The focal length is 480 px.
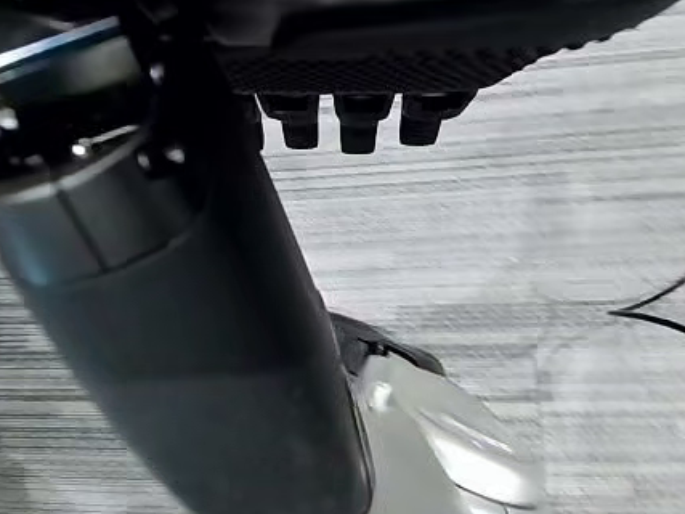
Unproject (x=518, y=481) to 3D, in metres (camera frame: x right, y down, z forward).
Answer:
(0.116, 0.148, 0.326)

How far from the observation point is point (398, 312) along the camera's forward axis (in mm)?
594

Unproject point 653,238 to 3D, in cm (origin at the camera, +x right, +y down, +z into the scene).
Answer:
(36.8, -2.2, 58.0)

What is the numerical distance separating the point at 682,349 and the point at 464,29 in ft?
2.09

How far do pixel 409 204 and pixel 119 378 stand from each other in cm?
56.5

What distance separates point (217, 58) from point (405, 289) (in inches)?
21.51

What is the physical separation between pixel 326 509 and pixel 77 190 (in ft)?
0.25

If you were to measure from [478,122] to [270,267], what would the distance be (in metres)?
0.60

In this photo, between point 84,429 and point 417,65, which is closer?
point 417,65

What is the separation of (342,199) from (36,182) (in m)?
0.58

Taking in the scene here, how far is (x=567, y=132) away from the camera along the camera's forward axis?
607mm

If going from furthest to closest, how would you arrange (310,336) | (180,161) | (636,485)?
(636,485) → (310,336) → (180,161)

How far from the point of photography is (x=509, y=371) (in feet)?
1.88

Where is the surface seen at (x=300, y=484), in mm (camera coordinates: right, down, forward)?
(-8, 42, 90)

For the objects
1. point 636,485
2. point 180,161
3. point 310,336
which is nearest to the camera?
point 180,161

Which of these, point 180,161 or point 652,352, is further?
point 652,352

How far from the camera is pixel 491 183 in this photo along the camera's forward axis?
607 mm

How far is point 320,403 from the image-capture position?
86 millimetres

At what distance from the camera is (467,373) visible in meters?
0.58

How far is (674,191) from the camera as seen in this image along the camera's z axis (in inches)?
23.00

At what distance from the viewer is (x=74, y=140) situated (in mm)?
55

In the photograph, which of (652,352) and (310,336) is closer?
(310,336)

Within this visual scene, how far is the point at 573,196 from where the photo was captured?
0.59 meters
